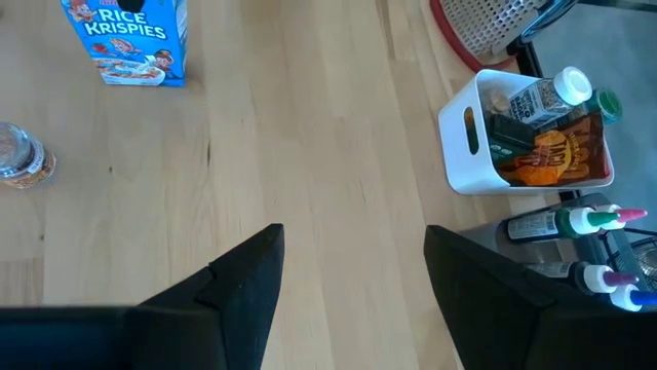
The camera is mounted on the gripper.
<question>Determine whether the point at [619, 51] or the point at [442, 46] is closer to the camera.</question>
<answer>Should be the point at [442, 46].</answer>
<question>What distance is the point at [222, 100] from the camera at?</question>
<answer>Looks like 36.0 cm.</answer>
<question>How much distance separates the camera from the point at [42, 199]?</question>
<answer>Approximately 28.6 cm.</answer>
